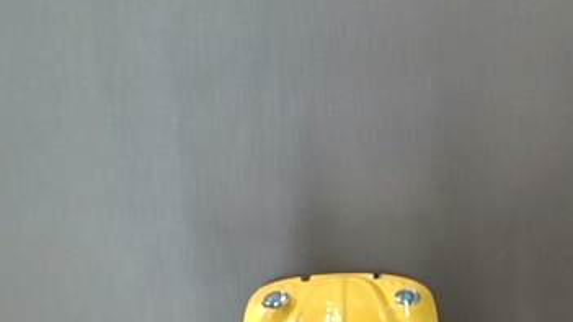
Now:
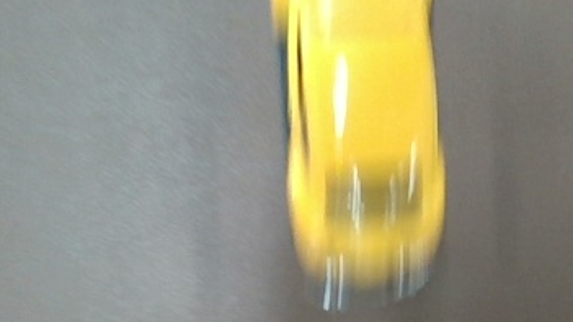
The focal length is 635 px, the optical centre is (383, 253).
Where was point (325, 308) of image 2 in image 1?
out of view
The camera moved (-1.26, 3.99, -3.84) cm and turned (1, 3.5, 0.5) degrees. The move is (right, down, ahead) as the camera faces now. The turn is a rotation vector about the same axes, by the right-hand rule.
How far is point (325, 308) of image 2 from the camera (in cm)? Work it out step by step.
In image 1: out of view, so can't triangulate
Depth by eye ≈ 20.3 cm
